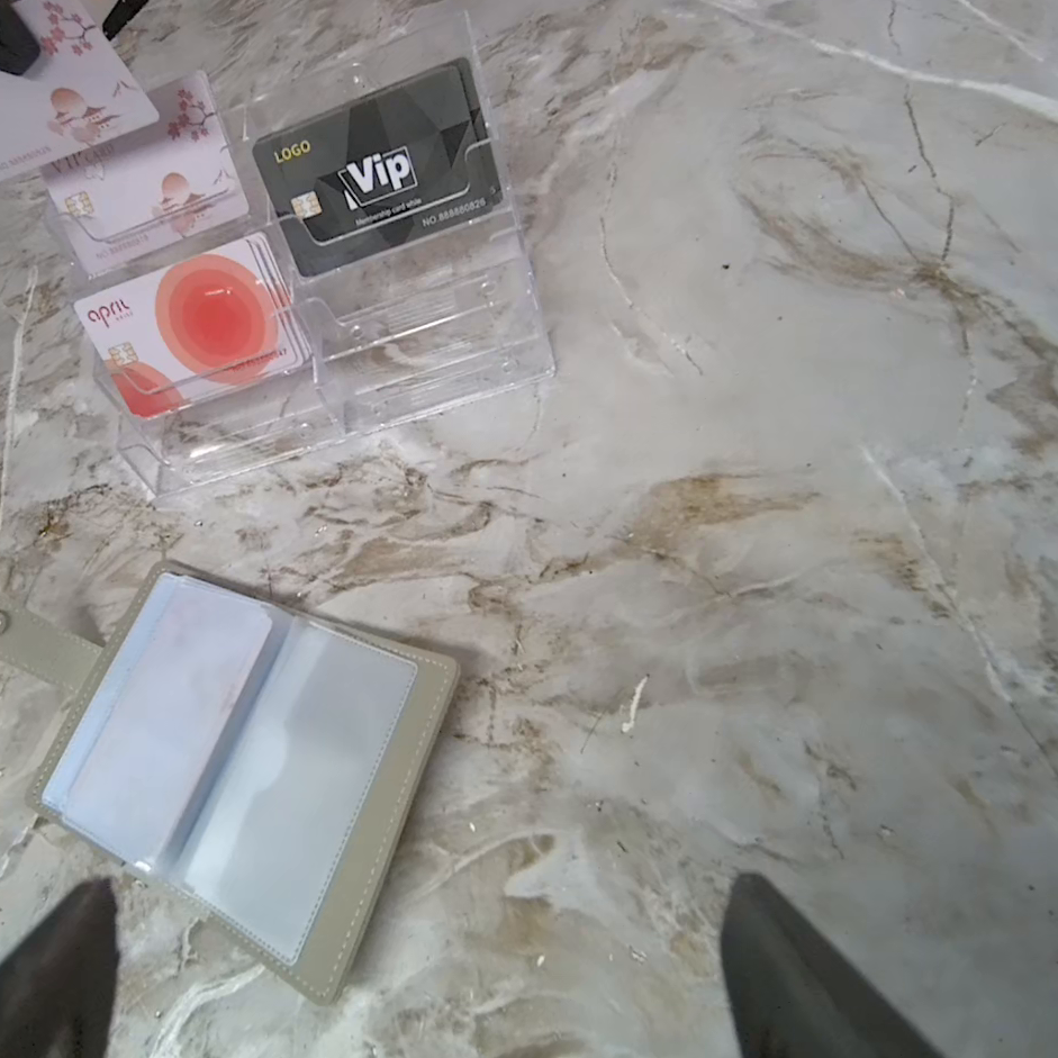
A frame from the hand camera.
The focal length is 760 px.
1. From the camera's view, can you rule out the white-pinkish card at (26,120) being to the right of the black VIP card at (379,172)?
yes
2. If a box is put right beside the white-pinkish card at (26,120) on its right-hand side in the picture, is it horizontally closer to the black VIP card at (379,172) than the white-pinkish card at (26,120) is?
yes
